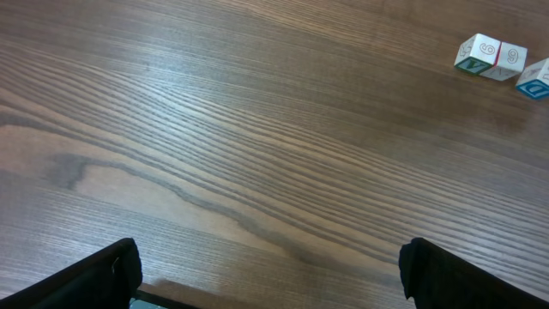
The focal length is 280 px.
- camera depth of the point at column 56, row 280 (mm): 65
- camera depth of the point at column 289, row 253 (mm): 321
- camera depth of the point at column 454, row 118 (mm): 338
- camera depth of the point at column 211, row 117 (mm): 335
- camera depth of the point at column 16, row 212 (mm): 324
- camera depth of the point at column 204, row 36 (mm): 345
